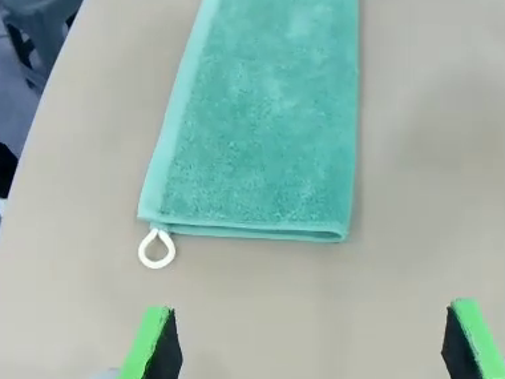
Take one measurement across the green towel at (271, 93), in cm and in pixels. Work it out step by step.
Physical span ≈ 17.2 cm
Opposite edges: (174, 88), (357, 98)
Span in the image = sqrt((357 - 174)^2 + (98 - 88)^2) = 183 px
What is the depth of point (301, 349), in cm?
34.0
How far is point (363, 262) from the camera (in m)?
0.373
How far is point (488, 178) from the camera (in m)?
0.415
